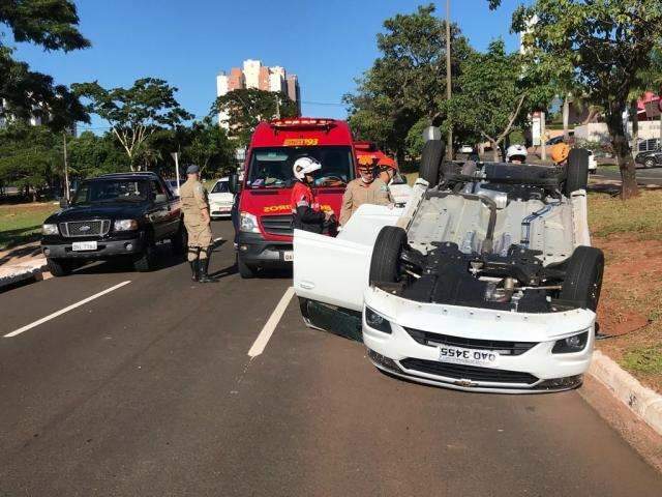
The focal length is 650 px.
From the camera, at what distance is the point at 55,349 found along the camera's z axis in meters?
6.66

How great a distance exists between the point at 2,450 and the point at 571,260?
4.19 m

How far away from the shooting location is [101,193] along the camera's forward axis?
40.8ft

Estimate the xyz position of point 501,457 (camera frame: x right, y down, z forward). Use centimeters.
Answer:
(104, 128, 396)

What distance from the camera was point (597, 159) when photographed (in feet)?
173

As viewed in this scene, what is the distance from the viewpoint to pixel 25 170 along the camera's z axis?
177 feet

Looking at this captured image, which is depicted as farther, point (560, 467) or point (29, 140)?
point (29, 140)

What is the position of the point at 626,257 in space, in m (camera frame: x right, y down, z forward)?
(4.37, 0.13, 9.55)

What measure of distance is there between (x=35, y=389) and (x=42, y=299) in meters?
4.70

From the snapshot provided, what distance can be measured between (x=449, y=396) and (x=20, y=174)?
56.7m

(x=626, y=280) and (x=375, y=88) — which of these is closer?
(x=626, y=280)

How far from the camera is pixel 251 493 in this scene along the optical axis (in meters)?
3.53

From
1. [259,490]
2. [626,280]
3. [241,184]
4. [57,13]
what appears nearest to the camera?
[259,490]

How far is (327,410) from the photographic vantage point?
15.5 ft

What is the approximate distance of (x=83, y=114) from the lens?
60.8 ft

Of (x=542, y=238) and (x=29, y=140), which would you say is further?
(x=29, y=140)

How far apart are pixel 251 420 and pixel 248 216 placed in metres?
5.30

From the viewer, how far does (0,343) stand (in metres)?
7.07

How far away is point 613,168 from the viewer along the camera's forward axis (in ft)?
137

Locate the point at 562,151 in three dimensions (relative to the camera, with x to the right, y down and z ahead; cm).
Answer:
(266, -111, 742)

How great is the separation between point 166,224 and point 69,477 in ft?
30.6

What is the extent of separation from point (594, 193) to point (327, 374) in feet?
56.7

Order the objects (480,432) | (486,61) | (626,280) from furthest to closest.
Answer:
(486,61)
(626,280)
(480,432)
